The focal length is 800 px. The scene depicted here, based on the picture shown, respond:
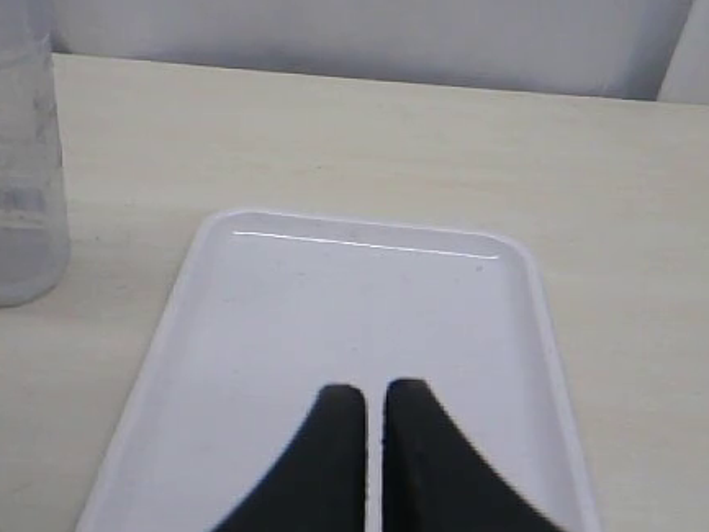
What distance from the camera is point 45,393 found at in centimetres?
37.0

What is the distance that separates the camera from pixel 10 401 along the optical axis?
1.191ft

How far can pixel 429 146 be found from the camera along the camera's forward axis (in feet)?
2.02

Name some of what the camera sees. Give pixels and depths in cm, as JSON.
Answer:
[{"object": "white tray", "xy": [480, 318], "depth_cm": 44.5}, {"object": "desk", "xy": [708, 220], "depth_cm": 56.0}]

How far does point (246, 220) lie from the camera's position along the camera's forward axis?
19.30 inches

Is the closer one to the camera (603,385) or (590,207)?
(603,385)

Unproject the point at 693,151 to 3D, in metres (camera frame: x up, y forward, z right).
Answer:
(0.091, 0.647, 0.269)

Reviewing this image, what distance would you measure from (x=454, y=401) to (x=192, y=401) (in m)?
0.12

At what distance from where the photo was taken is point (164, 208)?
50.6cm

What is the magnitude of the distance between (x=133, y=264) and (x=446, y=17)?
37.3cm

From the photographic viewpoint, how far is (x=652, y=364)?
427 millimetres

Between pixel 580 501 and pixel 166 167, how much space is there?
0.35 meters

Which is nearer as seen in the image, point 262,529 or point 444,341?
point 262,529

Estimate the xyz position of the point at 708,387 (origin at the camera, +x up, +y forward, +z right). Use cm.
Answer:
(-6.1, 41.7, 18.0)

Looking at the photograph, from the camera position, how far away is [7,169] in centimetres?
37.4

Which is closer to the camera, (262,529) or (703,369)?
(262,529)

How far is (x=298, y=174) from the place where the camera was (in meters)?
0.56

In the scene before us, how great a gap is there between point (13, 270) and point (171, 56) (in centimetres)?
34.8
